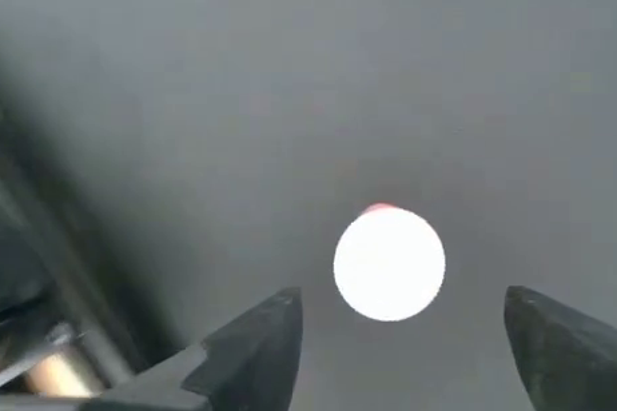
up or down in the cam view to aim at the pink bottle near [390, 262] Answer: The answer is up.
